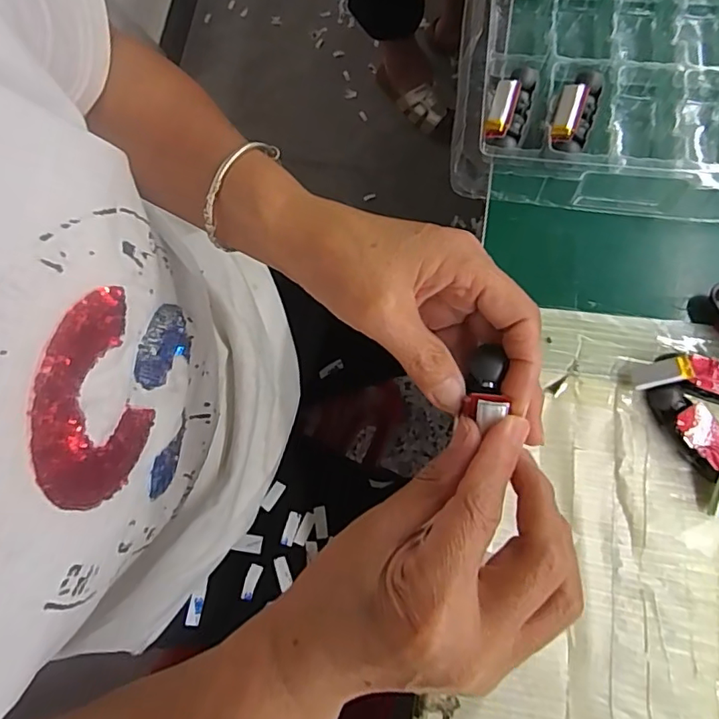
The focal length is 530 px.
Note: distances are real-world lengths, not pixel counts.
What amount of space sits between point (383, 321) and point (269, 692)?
15.9 cm

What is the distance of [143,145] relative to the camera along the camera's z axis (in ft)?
0.922

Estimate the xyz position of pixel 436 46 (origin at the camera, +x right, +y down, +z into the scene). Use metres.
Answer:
(0.175, -0.715, 1.150)

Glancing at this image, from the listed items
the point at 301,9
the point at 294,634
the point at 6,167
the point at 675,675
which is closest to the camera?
the point at 6,167

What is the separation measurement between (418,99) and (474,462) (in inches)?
41.97

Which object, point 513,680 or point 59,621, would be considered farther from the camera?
point 513,680

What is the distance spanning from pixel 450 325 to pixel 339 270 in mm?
67

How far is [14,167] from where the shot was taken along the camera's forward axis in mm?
201

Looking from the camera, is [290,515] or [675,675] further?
[290,515]

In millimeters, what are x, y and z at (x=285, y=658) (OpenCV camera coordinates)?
(-30, 122, 234)

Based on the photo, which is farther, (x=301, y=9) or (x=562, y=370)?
(x=301, y=9)

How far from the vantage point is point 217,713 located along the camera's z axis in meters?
0.245

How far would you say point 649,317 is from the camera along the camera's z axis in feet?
1.108

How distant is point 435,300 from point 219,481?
0.744 ft

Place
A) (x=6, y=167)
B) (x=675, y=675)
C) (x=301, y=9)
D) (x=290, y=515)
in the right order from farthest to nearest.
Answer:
(x=301, y=9), (x=290, y=515), (x=675, y=675), (x=6, y=167)

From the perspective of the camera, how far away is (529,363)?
231mm

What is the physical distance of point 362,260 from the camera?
0.228m

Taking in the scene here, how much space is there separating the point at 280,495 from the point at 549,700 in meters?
0.265

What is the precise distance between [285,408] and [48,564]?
0.797 feet

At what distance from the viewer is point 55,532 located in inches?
8.95

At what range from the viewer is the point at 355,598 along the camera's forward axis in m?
0.212

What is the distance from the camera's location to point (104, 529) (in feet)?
0.829

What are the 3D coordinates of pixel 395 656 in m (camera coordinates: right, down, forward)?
(0.013, 0.103, 0.198)
